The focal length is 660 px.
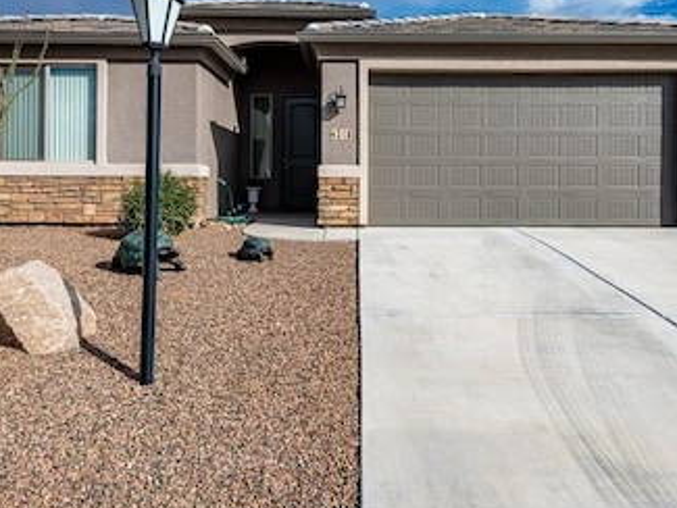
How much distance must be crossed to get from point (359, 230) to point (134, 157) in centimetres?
373

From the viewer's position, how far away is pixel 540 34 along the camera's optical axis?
32.4 feet

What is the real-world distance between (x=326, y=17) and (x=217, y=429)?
40.0 ft

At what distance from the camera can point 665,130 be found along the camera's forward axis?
10.3 meters

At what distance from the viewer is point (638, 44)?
10013 mm

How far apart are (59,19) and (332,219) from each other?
5842 mm

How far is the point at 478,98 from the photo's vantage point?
1033 cm

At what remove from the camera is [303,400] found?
3.91 meters

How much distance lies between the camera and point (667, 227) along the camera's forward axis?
10.3 m

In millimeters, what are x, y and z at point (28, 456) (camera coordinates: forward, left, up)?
(3226, 1455, -947)

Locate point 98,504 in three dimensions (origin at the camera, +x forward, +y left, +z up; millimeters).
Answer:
(2844, 988, -1033)

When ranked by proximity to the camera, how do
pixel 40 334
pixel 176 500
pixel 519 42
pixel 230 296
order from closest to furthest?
pixel 176 500
pixel 40 334
pixel 230 296
pixel 519 42

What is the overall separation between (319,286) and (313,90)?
8432 mm

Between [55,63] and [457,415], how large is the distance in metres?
9.17

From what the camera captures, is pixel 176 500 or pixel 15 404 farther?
pixel 15 404

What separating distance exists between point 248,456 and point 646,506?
1.79 meters

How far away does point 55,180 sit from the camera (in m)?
10.5

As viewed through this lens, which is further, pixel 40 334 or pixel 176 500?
pixel 40 334

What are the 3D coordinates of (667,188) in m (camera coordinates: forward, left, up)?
(10.36, -5.30, 1.06)

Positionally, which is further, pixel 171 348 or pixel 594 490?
pixel 171 348

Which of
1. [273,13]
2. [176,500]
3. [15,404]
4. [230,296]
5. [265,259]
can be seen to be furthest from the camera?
[273,13]

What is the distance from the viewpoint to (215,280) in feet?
21.7

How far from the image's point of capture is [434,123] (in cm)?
1040
